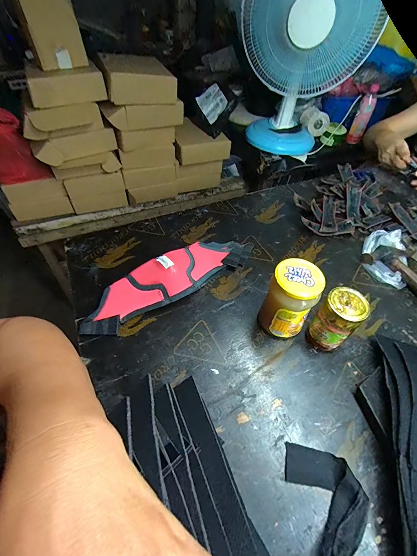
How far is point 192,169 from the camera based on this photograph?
3.547 feet

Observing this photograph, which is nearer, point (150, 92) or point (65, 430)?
point (65, 430)

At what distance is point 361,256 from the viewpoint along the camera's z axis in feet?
1.938

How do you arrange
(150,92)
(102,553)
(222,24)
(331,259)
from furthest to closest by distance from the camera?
(222,24) > (150,92) > (331,259) > (102,553)

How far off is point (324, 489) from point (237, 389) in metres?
0.160

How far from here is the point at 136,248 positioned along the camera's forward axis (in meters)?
0.586

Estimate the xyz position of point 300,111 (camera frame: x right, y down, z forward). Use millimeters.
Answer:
(388, -699, 1112)

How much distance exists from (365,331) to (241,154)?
963 mm

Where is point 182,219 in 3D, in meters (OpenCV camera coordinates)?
(-0.065, -0.145, 0.653)

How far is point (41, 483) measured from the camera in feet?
0.399

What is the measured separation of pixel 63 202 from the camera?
3.298ft

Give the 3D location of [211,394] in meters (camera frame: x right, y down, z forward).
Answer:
(0.005, 0.179, 0.408)

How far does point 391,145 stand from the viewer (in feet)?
2.490

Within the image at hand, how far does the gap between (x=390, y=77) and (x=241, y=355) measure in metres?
1.270

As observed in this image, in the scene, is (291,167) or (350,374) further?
(291,167)

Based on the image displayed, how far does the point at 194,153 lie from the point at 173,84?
242 millimetres

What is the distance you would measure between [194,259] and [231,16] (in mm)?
2269

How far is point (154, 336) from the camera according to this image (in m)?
0.462

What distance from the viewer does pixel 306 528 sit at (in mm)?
313

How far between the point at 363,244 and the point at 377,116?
86.7 centimetres

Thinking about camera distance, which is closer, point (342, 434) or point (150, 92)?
point (342, 434)

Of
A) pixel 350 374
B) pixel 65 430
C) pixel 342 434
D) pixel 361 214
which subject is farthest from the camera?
pixel 361 214

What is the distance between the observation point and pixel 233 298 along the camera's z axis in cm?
52.1
